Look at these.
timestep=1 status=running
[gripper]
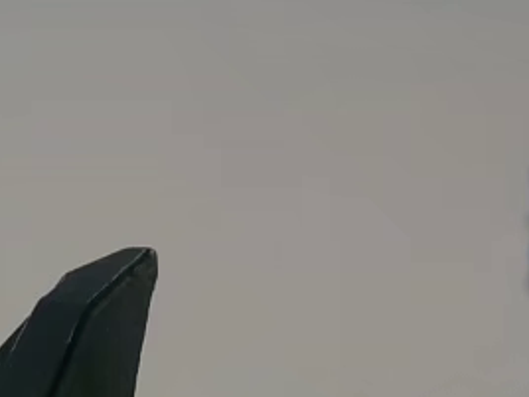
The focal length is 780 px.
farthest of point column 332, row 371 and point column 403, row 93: point column 403, row 93
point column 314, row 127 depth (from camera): 31 centimetres
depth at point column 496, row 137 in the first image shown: 29 centimetres
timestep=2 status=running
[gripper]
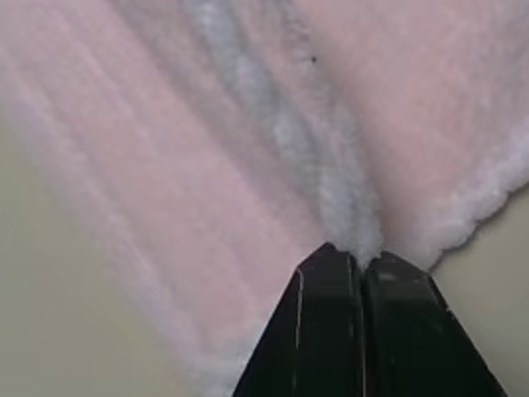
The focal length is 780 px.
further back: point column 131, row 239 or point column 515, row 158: point column 515, row 158
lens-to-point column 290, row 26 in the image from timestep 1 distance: 40 centimetres
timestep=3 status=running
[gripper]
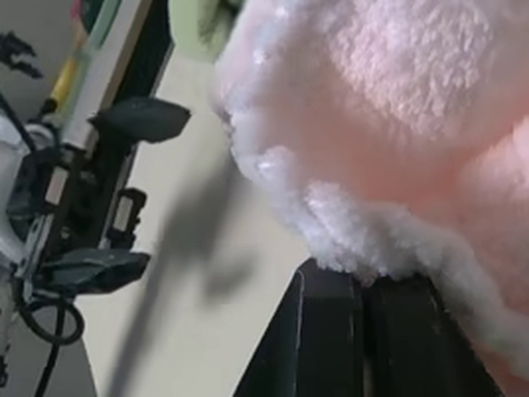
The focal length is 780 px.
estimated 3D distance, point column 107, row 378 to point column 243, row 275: 19 centimetres
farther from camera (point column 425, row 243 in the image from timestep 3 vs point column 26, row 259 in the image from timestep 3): point column 26, row 259 in the image from timestep 3
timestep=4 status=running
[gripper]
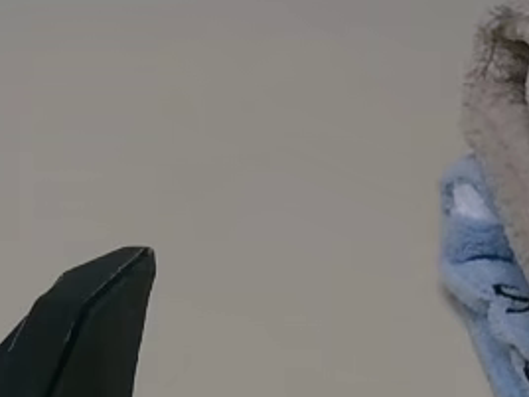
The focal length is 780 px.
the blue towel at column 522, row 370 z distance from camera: 18 centimetres
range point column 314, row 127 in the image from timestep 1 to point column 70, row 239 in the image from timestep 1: 11 centimetres
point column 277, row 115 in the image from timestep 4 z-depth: 34 centimetres
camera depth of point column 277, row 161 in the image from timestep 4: 30 centimetres
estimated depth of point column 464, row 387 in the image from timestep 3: 9 centimetres
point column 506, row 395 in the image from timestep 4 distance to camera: 19 centimetres
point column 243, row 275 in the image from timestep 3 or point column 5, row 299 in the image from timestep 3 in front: point column 243, row 275 in the image from timestep 3
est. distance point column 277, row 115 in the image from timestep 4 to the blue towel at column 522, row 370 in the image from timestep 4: 18 centimetres
